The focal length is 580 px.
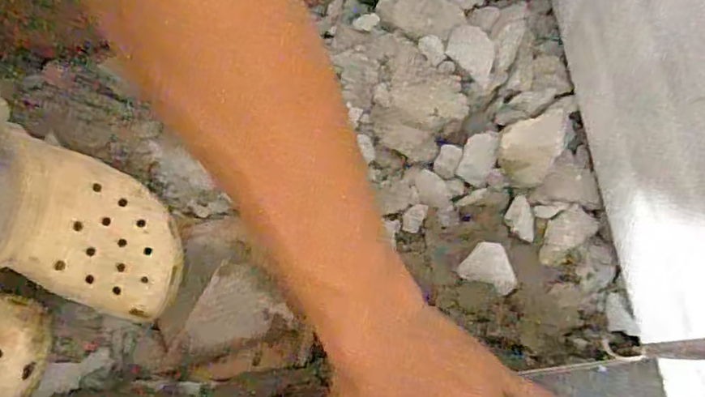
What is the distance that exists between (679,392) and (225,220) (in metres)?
0.381

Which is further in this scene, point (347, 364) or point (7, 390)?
point (7, 390)

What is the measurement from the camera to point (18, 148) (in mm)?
456

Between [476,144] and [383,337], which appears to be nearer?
[383,337]

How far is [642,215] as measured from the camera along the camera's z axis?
39.8 cm

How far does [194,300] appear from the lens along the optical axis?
512 millimetres

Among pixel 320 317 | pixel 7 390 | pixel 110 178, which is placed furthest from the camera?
pixel 110 178

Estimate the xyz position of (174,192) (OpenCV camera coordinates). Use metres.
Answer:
(-0.164, -0.006, 0.534)

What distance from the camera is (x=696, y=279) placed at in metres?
0.375

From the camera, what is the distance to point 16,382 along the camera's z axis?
1.373ft

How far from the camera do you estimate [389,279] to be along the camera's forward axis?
11.35 inches

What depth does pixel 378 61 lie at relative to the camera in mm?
496

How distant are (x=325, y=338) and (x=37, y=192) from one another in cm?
29.0

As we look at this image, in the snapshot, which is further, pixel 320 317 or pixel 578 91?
pixel 578 91

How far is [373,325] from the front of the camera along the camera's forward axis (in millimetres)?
282

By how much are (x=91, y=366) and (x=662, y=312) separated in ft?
1.471

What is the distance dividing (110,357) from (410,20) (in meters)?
0.387

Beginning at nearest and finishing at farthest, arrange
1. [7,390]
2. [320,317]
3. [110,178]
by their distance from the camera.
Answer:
[320,317] < [7,390] < [110,178]

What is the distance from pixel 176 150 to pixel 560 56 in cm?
35.4

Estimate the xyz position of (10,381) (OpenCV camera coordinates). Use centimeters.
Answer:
(-24.6, 13.2, 41.7)

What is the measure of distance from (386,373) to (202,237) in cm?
28.1

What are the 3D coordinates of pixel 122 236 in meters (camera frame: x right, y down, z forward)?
(-0.184, 0.030, 0.463)

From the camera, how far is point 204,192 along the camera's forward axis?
537 mm
